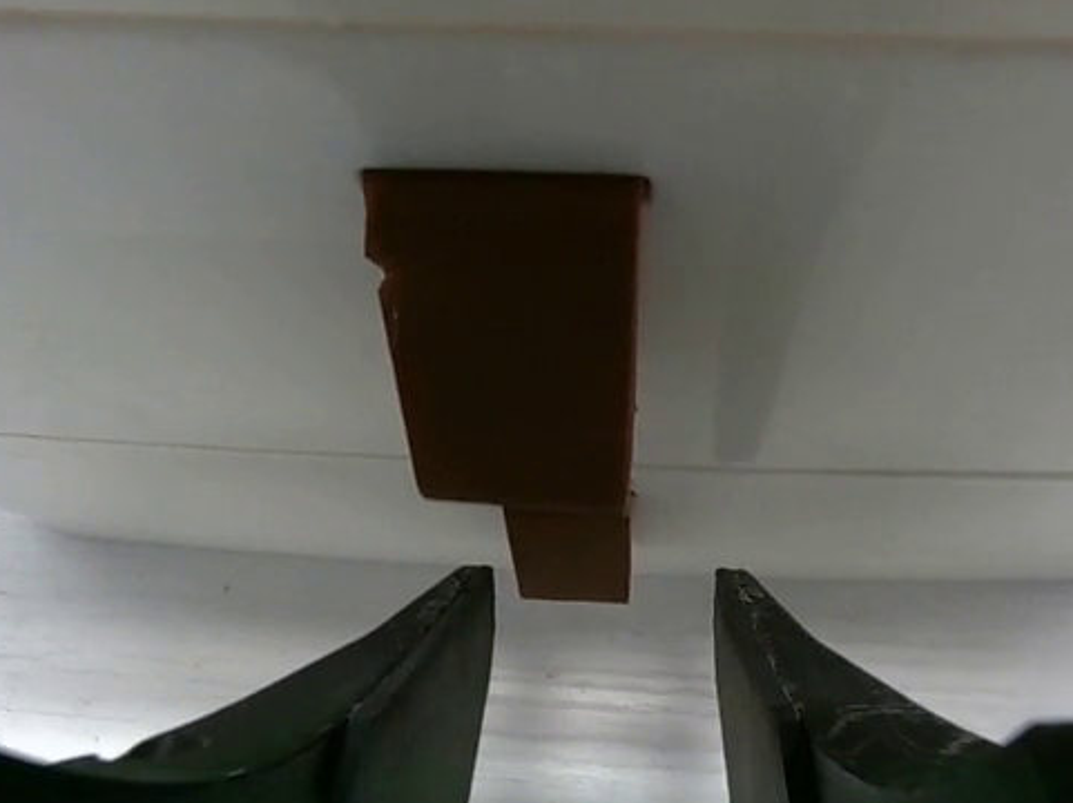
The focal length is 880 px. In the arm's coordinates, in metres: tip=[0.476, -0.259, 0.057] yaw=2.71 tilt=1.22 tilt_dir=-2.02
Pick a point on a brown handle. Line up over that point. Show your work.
Brown handle: pixel (520, 329)
Spot straight below the gripper: (600, 586)
Gap right in the image ≈ -0.007 m
Gap up in the image ≈ 0.001 m
Image right, in the arm's axes = (cos(yaw), sin(yaw)) = (cos(2.71), sin(2.71)) = (-0.908, 0.418)
Image up, in the arm's axes = (-sin(yaw), cos(yaw)) = (-0.418, -0.908)
Move = gap right × image right + gap up × image up = -0.007 × (-0.908, 0.418) + 0.001 × (-0.418, -0.908) = (0.006, -0.004) m
New position = tip + move = (0.476, -0.259) + (0.006, -0.004) = (0.482, -0.263) m
Distance to move = √(0.006² + (-0.004)²) = 0.007 m
Lined up already (within 0.02 m)? 0.007 < 0.02, so yes
